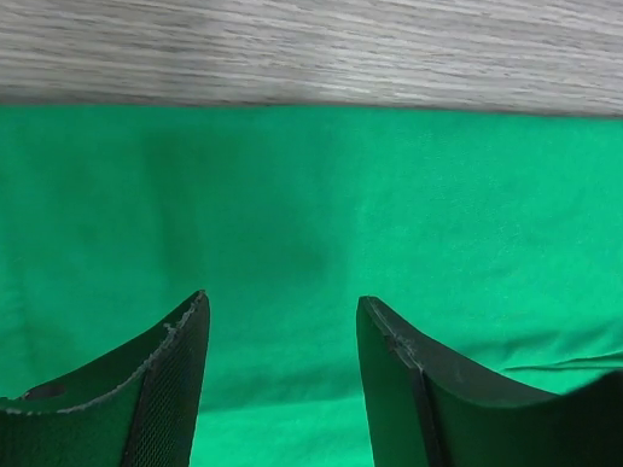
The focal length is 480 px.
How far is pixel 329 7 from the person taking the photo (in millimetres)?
141

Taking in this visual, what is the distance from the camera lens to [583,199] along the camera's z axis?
0.194 m

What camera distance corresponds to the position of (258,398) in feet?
0.593

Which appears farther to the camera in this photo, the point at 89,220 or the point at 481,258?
the point at 481,258

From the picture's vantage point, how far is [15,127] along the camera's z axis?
5.00 inches

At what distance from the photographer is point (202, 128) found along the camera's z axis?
14.2cm

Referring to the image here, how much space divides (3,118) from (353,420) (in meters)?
0.166

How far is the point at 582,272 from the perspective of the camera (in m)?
0.207

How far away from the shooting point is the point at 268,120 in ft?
0.482

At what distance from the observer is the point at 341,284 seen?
0.571 ft

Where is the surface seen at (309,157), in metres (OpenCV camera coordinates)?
(-0.001, -0.025, 0.155)

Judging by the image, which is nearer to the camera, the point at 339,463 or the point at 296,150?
the point at 296,150

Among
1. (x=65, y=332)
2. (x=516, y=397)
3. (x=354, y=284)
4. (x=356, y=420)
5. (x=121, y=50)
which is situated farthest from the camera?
(x=356, y=420)

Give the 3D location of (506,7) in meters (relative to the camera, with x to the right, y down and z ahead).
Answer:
(0.064, -0.074, 0.158)

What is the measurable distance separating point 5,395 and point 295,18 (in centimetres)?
15.1

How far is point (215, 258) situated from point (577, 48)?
5.77 inches

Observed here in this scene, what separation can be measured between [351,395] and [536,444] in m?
0.152

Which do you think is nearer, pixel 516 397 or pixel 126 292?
pixel 516 397

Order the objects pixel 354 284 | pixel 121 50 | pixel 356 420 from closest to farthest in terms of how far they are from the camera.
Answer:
pixel 121 50
pixel 354 284
pixel 356 420

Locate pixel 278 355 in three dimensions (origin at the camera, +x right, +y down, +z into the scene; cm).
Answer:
(-1.3, 4.6, 17.6)

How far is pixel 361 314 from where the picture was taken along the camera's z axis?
0.443ft

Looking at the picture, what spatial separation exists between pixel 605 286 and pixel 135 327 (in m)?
0.199

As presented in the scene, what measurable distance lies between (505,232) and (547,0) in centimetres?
8.2
